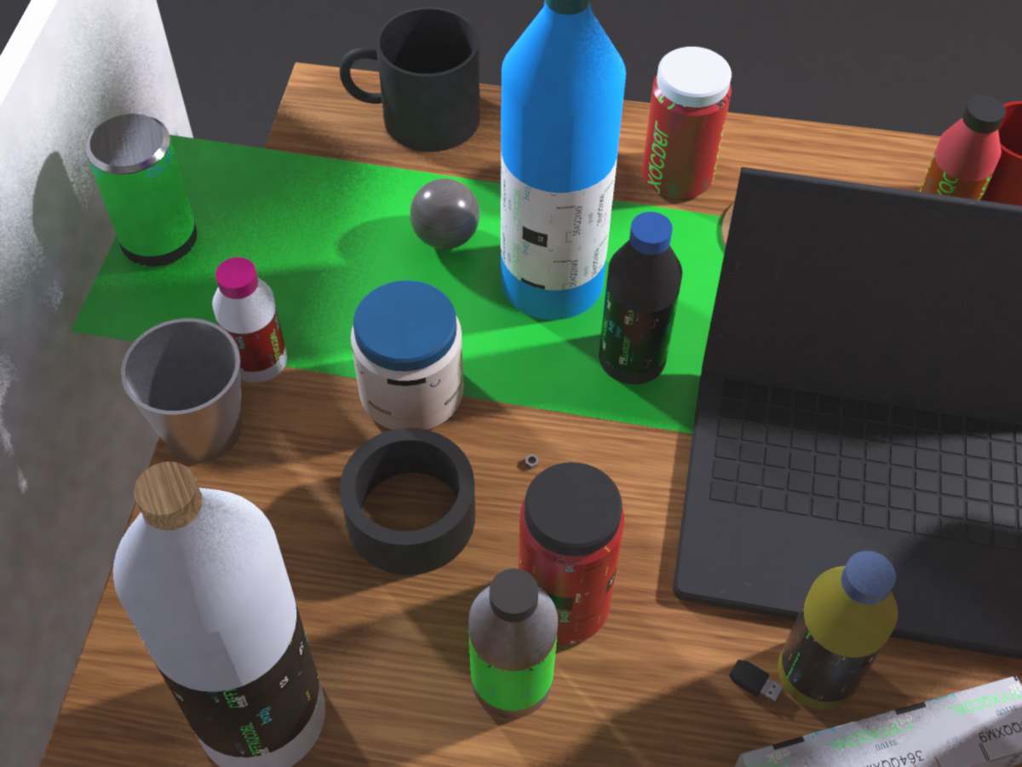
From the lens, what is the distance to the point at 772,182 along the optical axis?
36.36 inches

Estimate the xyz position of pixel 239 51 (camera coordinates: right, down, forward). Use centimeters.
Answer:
(-48.7, -59.5, 231.9)

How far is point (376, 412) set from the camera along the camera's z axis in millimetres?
1003

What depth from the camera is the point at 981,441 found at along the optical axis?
100.2cm

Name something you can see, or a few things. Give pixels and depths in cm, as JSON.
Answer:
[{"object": "can", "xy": [142, 188], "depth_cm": 102.9}, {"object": "bottle", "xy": [967, 152], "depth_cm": 104.3}]

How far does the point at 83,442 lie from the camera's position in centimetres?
120.1

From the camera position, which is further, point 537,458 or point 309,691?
point 537,458

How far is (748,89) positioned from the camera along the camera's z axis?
2276 mm

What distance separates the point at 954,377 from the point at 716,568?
9.67 inches

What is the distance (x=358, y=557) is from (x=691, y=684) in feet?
0.85

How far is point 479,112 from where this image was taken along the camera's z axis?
3.961 feet

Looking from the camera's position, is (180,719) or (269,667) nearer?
(269,667)

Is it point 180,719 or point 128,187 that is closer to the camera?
point 180,719

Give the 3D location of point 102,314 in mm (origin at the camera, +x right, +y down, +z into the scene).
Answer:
(-341, -57, 1081)

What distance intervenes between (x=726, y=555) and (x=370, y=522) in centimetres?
26.0

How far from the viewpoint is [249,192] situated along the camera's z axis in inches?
45.67

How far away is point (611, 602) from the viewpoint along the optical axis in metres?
0.94

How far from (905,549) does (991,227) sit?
24.0 cm
